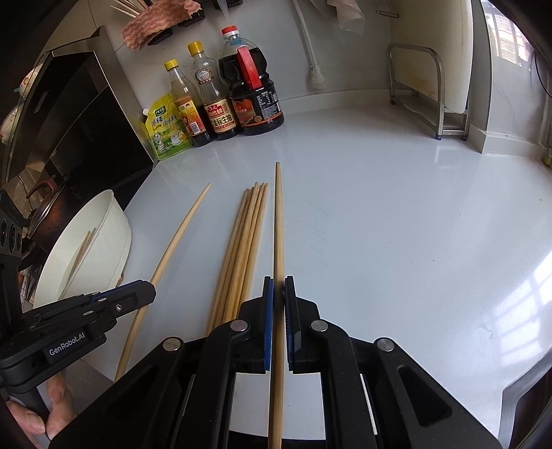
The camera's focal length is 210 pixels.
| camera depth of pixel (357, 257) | 186 mm |
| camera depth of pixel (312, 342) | 74 mm |
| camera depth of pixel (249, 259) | 210 mm |
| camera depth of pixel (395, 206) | 210 mm |
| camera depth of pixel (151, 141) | 499 mm |
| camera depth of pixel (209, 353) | 63 mm |
